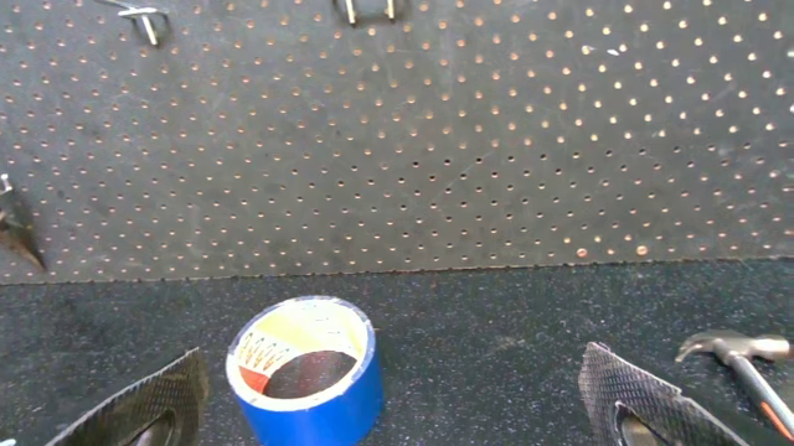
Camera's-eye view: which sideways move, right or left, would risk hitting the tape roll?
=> left
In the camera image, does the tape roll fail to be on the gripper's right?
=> yes
